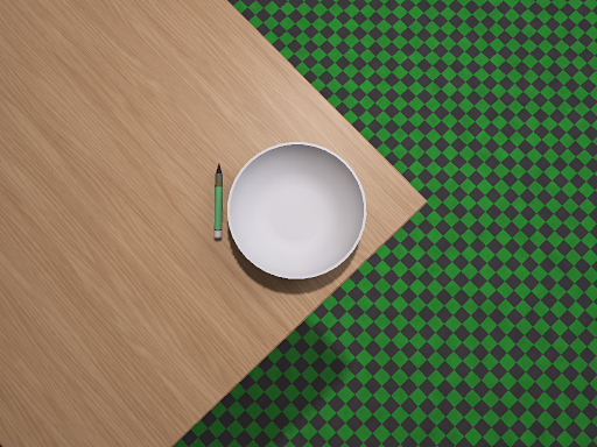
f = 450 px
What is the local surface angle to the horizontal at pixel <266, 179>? around 35 deg
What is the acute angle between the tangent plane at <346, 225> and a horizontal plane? around 42 deg
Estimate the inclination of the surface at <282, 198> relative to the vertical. around 90 deg
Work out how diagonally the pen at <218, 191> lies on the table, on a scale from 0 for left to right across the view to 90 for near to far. around 89 deg
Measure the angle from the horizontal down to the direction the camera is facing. around 82 deg
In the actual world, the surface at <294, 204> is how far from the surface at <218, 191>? around 9.5 centimeters
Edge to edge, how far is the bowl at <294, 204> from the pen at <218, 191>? around 2.6 centimeters
